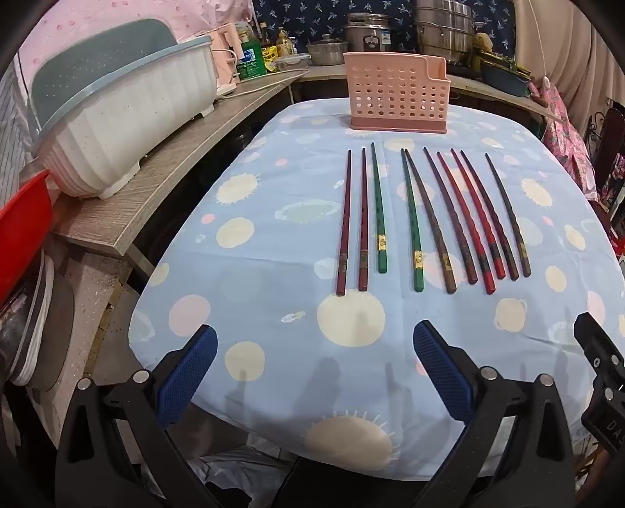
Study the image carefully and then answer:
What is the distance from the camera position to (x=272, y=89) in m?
0.485

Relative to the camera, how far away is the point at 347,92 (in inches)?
29.12

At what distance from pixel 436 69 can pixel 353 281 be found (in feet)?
1.408

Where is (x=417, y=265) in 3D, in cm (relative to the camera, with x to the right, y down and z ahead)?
(9.2, 1.0, 19.7)

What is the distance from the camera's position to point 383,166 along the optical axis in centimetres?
30.4

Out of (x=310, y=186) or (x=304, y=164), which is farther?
(x=304, y=164)

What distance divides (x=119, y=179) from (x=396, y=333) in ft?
1.396

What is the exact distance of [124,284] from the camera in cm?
27.9

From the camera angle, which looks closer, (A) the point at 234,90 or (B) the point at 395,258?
(B) the point at 395,258

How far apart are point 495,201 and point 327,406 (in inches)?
11.65

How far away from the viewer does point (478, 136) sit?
342 millimetres

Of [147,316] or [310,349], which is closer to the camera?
[310,349]

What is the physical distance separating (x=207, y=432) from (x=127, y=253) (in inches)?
20.88

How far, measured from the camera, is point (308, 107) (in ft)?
1.691

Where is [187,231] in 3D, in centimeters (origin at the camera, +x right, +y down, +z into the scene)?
(-16.6, -2.9, 28.5)

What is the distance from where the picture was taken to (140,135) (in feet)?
0.902

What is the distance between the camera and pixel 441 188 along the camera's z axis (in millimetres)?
259
